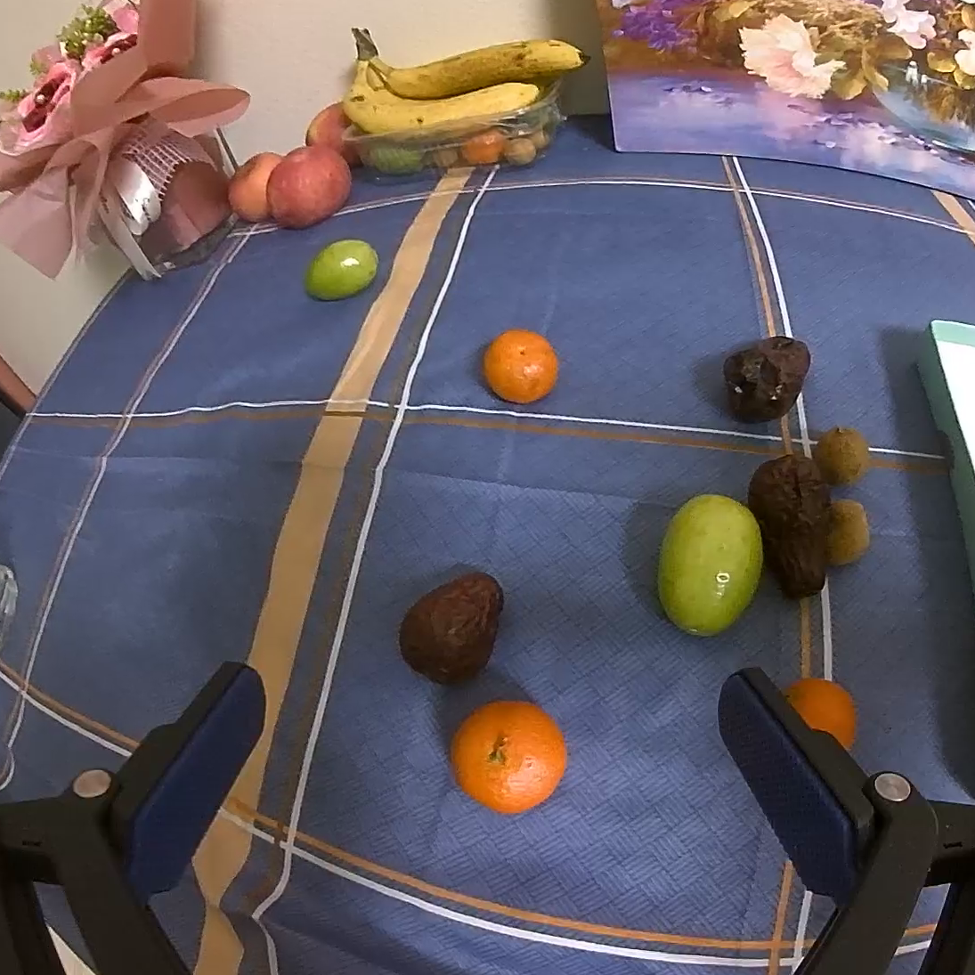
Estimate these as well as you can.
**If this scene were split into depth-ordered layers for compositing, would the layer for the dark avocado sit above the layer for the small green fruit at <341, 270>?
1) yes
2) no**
1

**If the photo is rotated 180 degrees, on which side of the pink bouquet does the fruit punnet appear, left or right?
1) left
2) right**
1

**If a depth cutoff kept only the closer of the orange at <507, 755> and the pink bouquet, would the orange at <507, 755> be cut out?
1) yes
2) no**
2

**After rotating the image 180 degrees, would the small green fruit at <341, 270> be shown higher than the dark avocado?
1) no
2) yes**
1

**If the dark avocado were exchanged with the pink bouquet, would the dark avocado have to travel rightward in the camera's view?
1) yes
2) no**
2

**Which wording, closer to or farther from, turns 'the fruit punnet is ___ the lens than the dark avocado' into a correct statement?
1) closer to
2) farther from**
2

